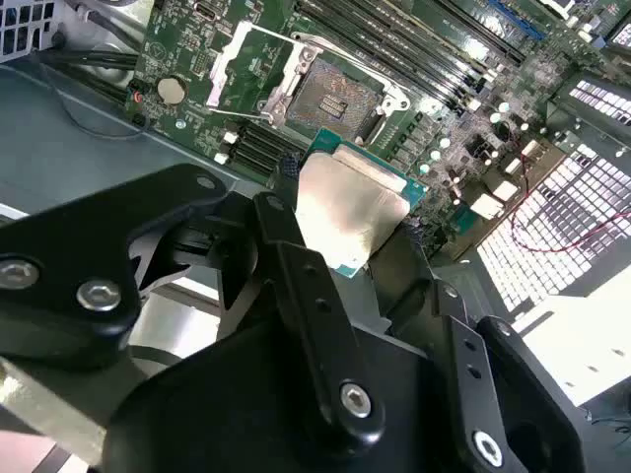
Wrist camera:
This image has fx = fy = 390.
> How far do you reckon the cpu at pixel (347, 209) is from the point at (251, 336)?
8.4 cm
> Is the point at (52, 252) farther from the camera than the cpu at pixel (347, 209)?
no
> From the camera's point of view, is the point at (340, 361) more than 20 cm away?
no
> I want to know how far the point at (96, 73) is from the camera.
30.8 cm
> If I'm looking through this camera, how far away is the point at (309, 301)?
7.9 cm
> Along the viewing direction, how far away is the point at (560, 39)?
27.3 cm
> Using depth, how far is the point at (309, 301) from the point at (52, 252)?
4.6 cm
